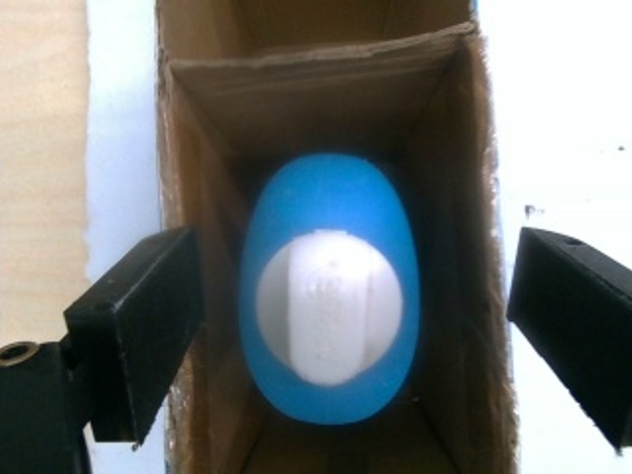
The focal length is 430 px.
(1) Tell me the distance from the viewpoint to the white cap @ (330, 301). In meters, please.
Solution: About 0.088 metres
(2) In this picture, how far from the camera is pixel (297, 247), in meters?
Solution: About 0.093 metres
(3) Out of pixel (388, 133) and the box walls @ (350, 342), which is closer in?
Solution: The box walls @ (350, 342)
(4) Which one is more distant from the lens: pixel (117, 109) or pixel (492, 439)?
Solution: Pixel (117, 109)
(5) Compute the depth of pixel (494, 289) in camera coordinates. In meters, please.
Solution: About 0.100 metres
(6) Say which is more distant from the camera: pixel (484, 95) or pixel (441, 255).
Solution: Pixel (441, 255)
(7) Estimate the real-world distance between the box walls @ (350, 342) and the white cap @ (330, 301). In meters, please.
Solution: About 0.010 metres
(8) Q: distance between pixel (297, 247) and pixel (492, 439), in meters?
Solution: About 0.081 metres
